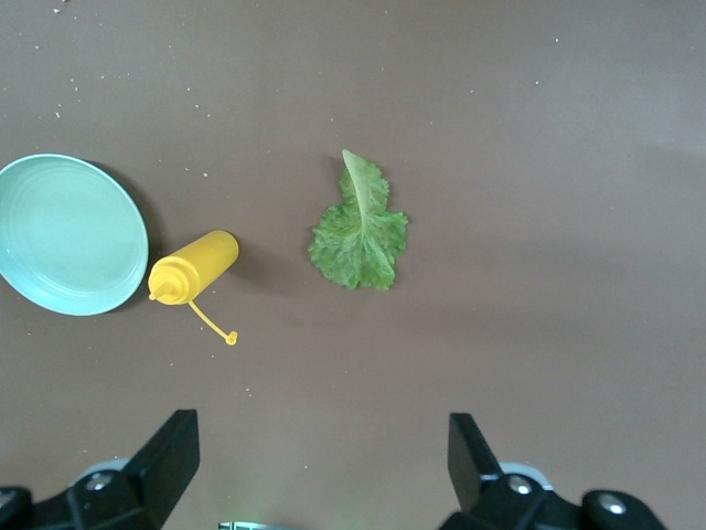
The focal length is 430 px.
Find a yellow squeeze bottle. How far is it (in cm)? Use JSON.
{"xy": [188, 271], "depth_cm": 39.8}
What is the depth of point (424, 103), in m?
0.48
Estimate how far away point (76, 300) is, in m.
0.55
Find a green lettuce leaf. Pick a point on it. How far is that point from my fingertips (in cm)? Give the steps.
Where the fingertips would meet: at (327, 422), depth ≈ 16.4 cm
Green lettuce leaf: at (359, 243), depth ≈ 51.0 cm
Ahead = object depth − fingertip depth = 51.0 − 16.4 = 34.6 cm
Right of the fingertips ≈ 1.5 cm
Down from the fingertips ≈ -8.8 cm
Total distance = √(ahead² + right² + down²) = √(34.6² + 1.5² + (-8.8)²) = 35.7 cm
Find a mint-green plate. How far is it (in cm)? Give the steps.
Location: (72, 226)
Opposite edges: (73, 158), (73, 314)
Span in the image = 314 − 158 = 156 px
Actual span ≈ 19.7 cm
Depth = focal length × actual span / span in the image = 430 × 19.7 / 156 = 54.3 cm
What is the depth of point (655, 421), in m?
0.60
